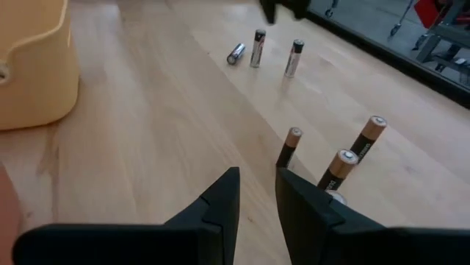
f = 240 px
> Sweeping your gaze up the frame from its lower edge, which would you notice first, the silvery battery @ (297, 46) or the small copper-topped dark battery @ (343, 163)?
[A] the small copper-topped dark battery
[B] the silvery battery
[A] the small copper-topped dark battery
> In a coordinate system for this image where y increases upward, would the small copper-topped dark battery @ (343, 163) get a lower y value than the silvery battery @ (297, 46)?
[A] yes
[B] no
[A] yes
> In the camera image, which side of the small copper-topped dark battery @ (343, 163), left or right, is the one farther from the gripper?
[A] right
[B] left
[A] right
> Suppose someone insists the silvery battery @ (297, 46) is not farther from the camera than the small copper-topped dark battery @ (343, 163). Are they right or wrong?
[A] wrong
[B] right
[A] wrong
